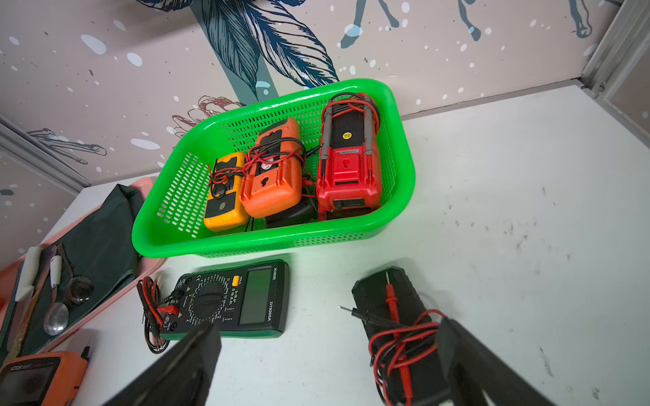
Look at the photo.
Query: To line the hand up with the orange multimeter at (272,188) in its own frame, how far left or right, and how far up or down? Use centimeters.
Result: left: 7.2 centimeters / down: 2.9 centimeters
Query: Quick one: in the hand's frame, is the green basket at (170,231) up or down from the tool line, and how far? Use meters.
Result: down: 0.105 meters
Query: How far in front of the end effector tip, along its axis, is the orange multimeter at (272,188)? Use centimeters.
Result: 20.6 centimeters
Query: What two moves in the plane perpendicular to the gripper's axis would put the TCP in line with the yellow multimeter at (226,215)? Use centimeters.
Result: left: 16.0 centimeters / down: 9.2 centimeters
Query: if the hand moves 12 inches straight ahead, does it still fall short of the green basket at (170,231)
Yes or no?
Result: no
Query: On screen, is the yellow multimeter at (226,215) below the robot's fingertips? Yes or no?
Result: no
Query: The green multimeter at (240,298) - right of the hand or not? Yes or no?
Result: no
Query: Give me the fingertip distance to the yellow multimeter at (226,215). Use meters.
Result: 0.311 meters
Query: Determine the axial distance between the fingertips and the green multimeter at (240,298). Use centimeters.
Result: 14.6 centimeters
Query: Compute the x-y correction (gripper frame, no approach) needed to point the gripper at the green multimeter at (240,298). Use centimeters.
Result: left: 11.2 centimeters / down: 14.6 centimeters
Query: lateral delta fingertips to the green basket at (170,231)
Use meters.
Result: left: 0.239 meters
